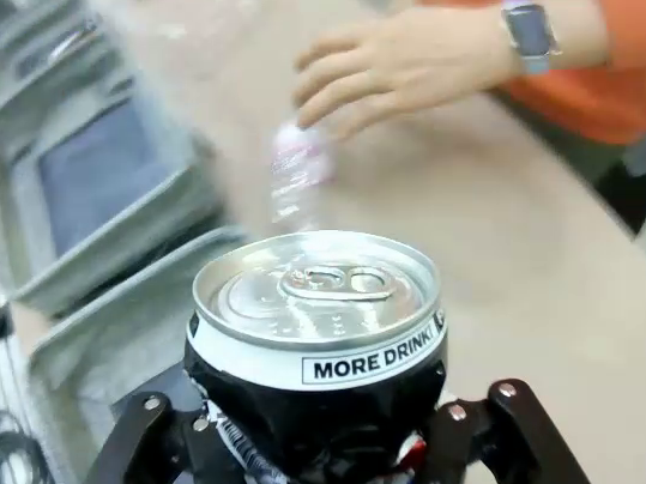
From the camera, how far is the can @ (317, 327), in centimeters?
From where the picture was taken, the can @ (317, 327) is about 10.1 cm away.
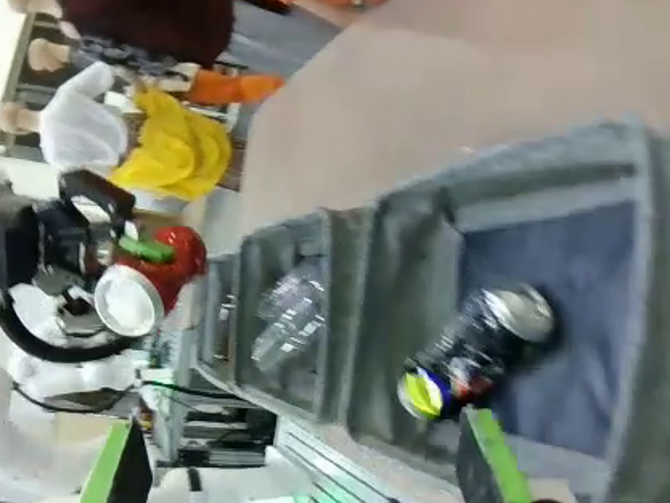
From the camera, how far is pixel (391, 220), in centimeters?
From where the picture was taken, pixel (391, 220) is about 50.7 cm away.
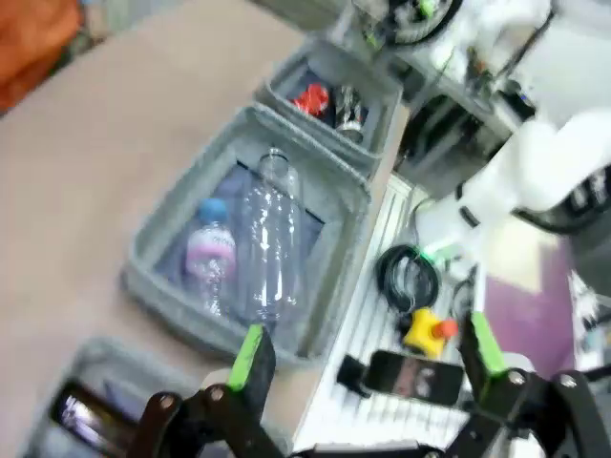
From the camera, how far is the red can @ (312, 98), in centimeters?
From where the picture was taken, the red can @ (312, 98) is about 57.7 cm away.
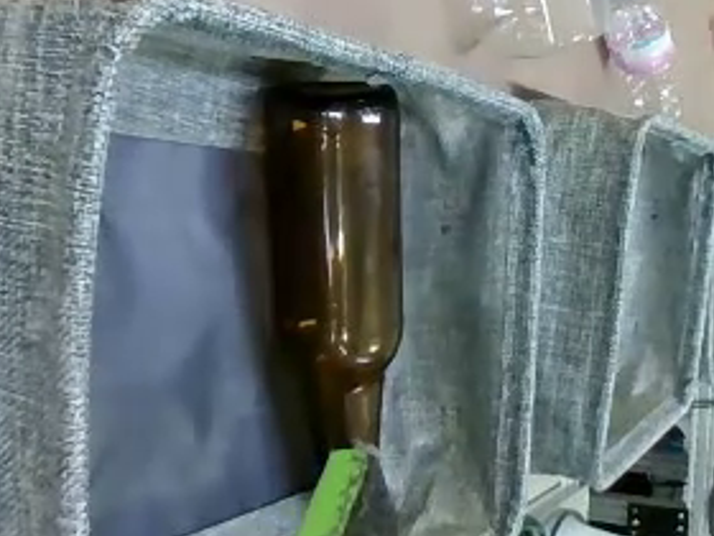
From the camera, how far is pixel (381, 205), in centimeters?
From where the picture was taken, pixel (381, 205) is about 38.3 cm away.
